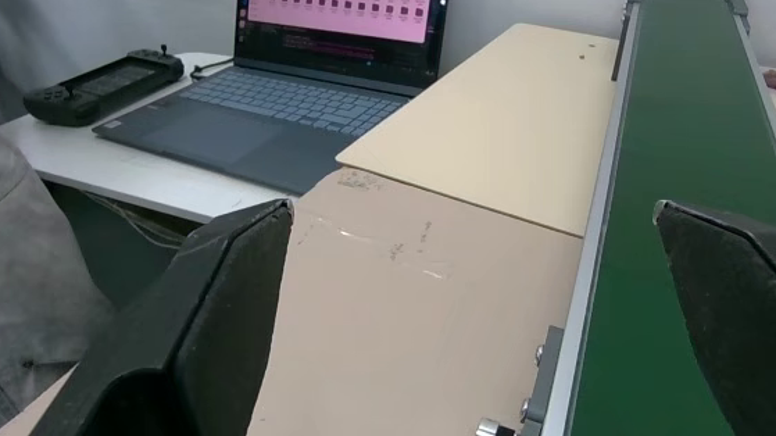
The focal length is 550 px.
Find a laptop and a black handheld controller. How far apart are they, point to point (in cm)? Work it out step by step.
Laptop: at (326, 27), depth: about 74.8 cm
Black handheld controller: at (107, 79), depth: about 73.5 cm
Gap across the image: about 30.7 cm
Depth gap = 74.8 - 73.5 = 1.3 cm
Distance = sqrt(gap across the image^2 + depth gap^2) = sqrt(30.7^2 + 1.3^2) = 30.7 cm
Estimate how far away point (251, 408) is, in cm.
8.0
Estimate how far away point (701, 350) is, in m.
0.088
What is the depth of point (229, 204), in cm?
50.0
